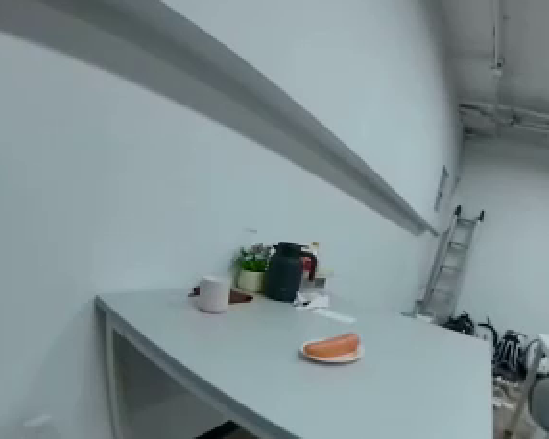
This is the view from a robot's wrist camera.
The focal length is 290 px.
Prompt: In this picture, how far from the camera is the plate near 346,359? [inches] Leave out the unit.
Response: 22.5

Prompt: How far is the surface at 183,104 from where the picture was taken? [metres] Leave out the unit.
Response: 0.947

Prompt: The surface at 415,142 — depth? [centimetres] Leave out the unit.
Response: 206.4

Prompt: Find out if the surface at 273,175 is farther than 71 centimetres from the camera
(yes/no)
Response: yes

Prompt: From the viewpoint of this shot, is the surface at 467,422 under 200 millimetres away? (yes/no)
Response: no

